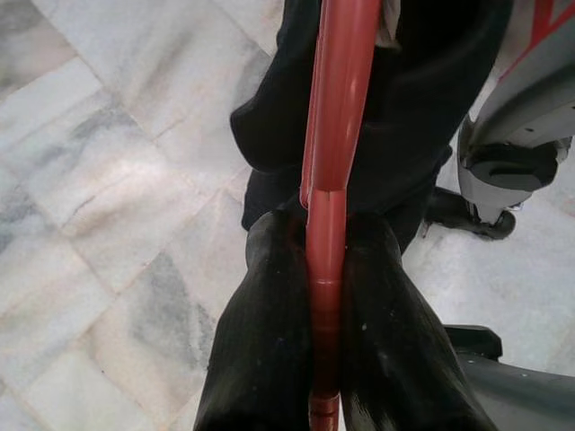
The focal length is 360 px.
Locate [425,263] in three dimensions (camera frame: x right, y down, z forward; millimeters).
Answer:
(250, 85, 673)

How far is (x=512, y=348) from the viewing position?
0.625m

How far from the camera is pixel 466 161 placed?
0.391 meters

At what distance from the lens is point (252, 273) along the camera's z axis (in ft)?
0.227

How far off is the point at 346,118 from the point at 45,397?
2.830 feet

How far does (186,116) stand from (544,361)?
81.8 centimetres

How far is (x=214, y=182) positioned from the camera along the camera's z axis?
74.2 cm

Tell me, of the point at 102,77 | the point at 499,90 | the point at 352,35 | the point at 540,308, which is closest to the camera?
the point at 352,35

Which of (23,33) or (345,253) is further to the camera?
(23,33)

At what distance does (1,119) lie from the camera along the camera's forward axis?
2.679ft

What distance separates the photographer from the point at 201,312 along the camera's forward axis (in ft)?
2.277

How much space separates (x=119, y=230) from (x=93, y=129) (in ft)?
0.784

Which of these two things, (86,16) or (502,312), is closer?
(502,312)

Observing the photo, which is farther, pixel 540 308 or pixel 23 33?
pixel 23 33

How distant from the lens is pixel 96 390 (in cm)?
68.3

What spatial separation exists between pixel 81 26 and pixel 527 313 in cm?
112.3

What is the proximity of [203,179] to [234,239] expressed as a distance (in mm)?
143

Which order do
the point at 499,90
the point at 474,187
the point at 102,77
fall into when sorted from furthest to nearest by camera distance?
the point at 102,77
the point at 474,187
the point at 499,90

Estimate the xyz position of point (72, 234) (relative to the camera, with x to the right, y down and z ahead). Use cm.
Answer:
(-45.2, 3.5, 74.6)

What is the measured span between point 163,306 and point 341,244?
698mm

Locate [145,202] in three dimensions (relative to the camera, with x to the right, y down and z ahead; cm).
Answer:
(-29.7, -3.2, 74.6)

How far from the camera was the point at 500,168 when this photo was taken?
35.0 cm

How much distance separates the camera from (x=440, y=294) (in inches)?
25.88
